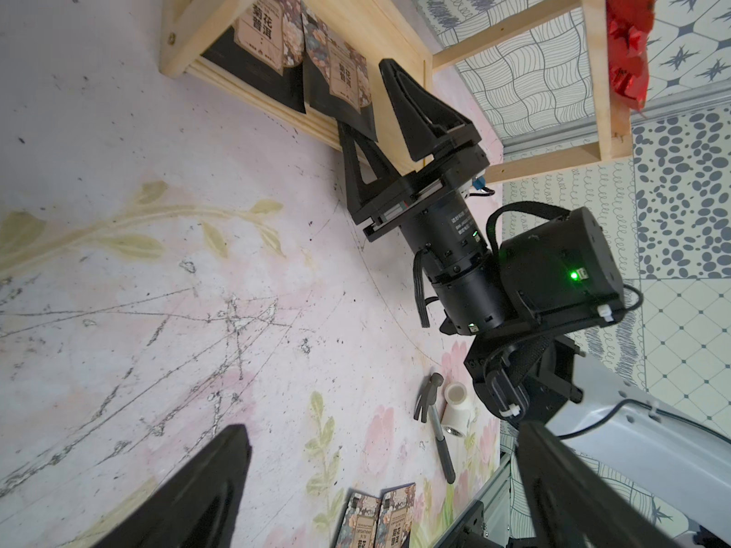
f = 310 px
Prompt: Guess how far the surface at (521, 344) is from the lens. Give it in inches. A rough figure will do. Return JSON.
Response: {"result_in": 9}

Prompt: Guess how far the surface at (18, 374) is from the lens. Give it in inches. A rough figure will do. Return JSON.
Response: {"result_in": 6}

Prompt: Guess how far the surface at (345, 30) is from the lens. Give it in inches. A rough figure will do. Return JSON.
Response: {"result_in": 11}

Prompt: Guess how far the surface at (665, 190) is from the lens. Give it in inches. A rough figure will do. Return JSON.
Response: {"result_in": 23}

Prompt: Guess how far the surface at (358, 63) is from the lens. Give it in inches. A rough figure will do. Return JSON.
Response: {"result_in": 11}

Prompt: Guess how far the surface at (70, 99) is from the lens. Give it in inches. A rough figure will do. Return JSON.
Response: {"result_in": 6}

